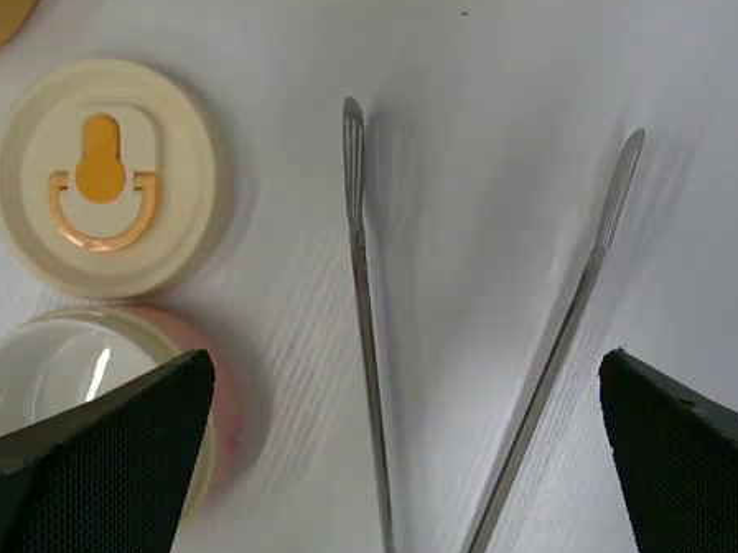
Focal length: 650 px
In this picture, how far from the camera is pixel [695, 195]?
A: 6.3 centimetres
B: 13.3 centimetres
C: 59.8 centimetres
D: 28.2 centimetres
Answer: D
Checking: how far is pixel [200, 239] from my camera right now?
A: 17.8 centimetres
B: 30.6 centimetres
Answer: B
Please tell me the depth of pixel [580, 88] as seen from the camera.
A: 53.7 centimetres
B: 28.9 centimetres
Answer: B
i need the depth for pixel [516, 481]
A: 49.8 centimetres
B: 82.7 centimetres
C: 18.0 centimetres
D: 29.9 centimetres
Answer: D
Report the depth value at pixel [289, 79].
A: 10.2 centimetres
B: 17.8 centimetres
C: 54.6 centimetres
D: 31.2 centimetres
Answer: D
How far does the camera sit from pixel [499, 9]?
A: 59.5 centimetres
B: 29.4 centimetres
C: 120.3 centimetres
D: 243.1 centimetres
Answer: B
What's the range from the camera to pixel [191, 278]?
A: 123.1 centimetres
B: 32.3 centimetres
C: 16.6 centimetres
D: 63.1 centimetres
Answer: B
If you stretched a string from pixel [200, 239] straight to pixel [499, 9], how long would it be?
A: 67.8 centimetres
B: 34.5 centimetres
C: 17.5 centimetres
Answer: C
